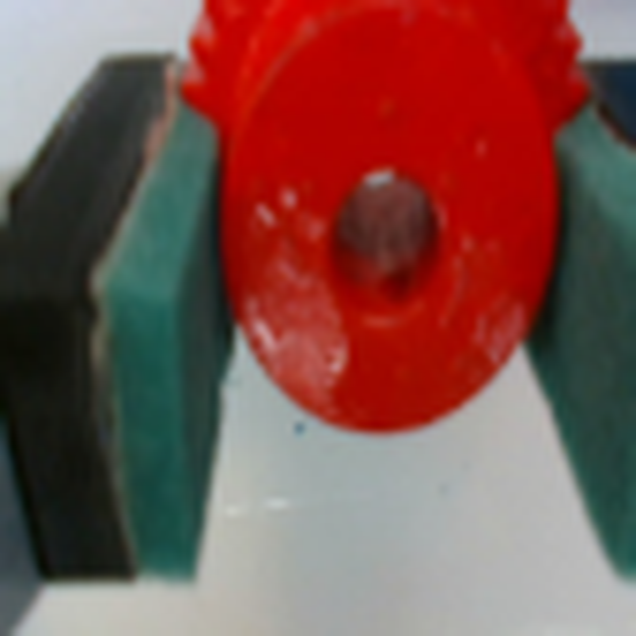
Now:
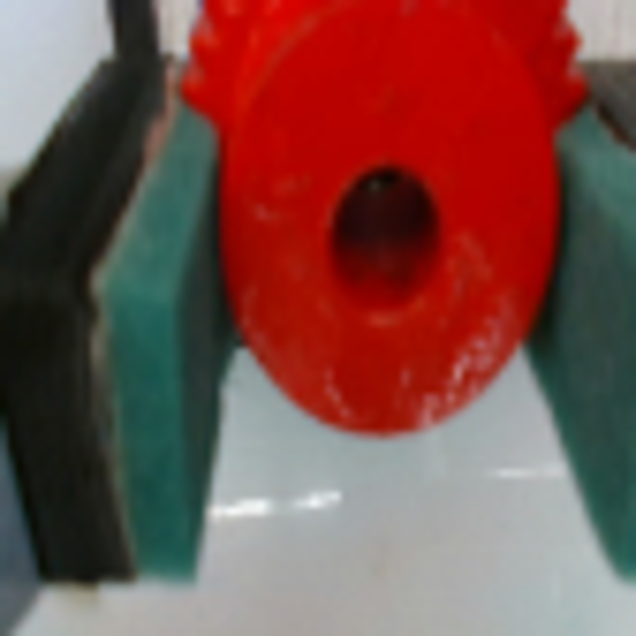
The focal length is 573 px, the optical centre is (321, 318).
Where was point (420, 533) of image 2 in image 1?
[427, 584]
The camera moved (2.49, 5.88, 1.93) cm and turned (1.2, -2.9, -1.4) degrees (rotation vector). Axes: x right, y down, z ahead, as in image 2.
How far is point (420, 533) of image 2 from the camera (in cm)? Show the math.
In image 1: (427, 584)
Lens distortion: too large to triangulate
Depth ≈ 33.9 cm
